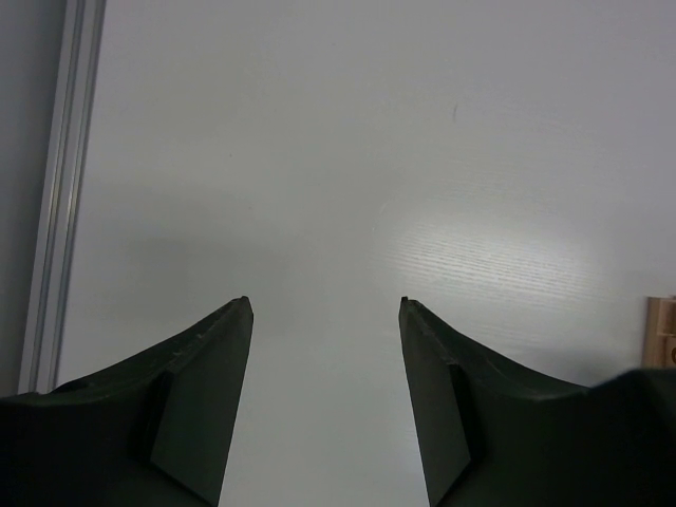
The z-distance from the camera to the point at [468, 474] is 7.1 cm.
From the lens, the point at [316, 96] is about 38.4 cm away.
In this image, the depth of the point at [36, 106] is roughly 43.9 cm.
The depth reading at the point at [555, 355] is 39.5 cm.
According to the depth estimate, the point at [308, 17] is 38.2 cm from the camera.
